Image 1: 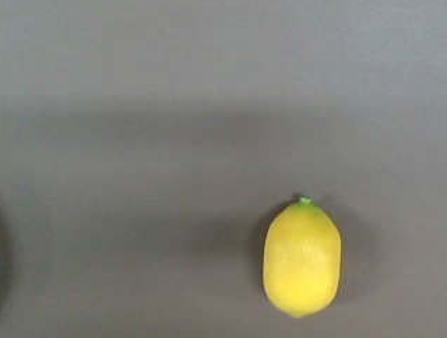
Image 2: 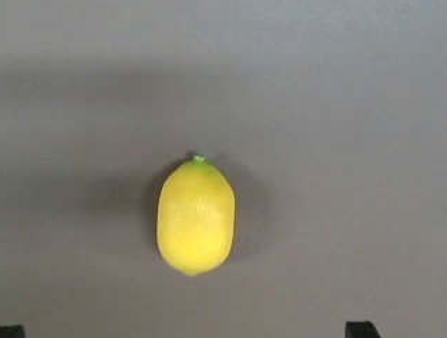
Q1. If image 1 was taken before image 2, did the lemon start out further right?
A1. Yes.

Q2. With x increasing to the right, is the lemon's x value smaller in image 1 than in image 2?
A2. No.

